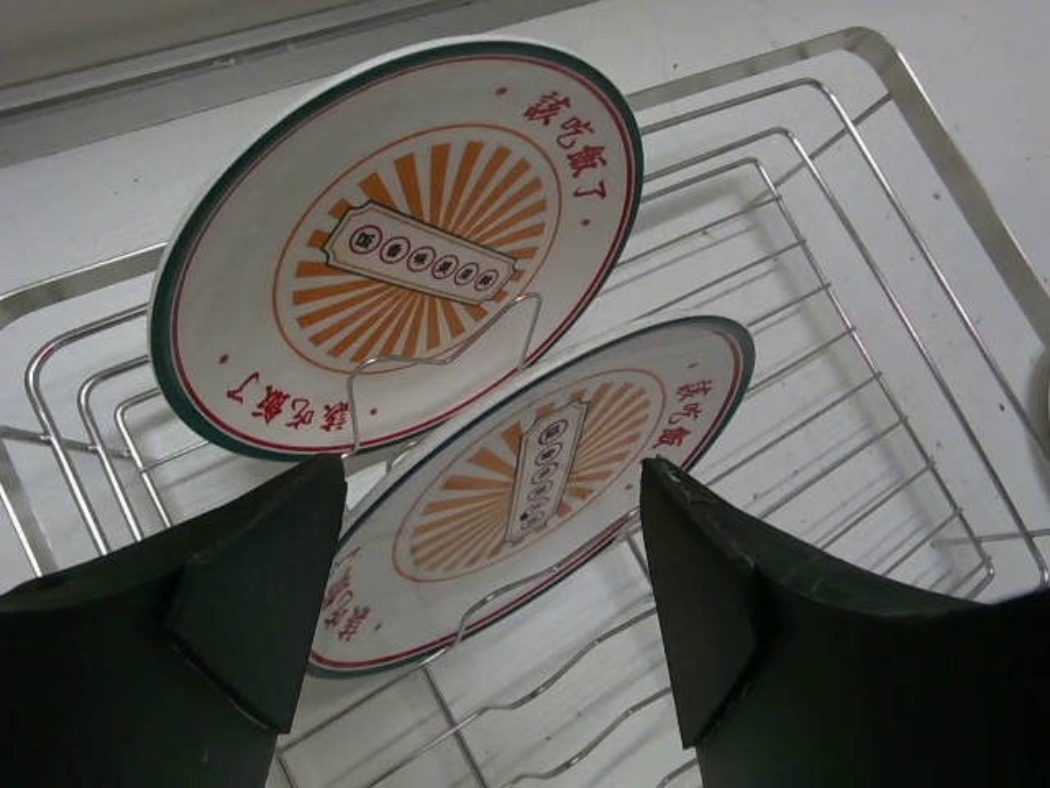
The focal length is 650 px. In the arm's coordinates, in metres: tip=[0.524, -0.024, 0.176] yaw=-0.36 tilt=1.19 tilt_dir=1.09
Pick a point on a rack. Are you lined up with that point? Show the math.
Rack: at (880, 426)
Spot straight below the gripper: (448, 500)
Offset right in the picture ≈ 0.291 m
Offset up in the picture ≈ 0.072 m
Picture right, in the arm's axes = (cos(yaw), sin(yaw)) = (cos(-0.36), sin(-0.36)) = (0.936, -0.352)
Picture up, in the arm's axes = (-sin(yaw), cos(yaw)) = (0.352, 0.936)
Move = offset right · picture right + offset up · picture up = 0.291 · (0.936, -0.352) + 0.072 · (0.352, 0.936) = (0.298, -0.035) m
Goal = tip + move = (0.524, -0.024) + (0.298, -0.035) = (0.822, -0.059) m
Distance to move = √(0.298² + (-0.035)²) = 0.300 m
Lined up (within 0.02 m)? 0.300 ≥ 0.02, so no
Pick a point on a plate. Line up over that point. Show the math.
Plate: at (456, 176)
Spot straight below the gripper: (448, 500)
Offset right in the picture ≈ -0.007 m
Offset up in the picture ≈ 0.092 m
Picture right, in the arm's axes = (cos(yaw), sin(yaw)) = (cos(-0.36), sin(-0.36)) = (0.936, -0.352)
Picture up, in the arm's axes = (-sin(yaw), cos(yaw)) = (0.352, 0.936)
Move = offset right · picture right + offset up · picture up = -0.007 · (0.936, -0.352) + 0.092 · (0.352, 0.936) = (0.026, 0.089) m
Goal = tip + move = (0.524, -0.024) + (0.026, 0.089) = (0.550, 0.065) m
Distance to move = √(0.026² + 0.089²) = 0.093 m
Lined up already (within 0.02 m)? 0.093 ≥ 0.02, so no
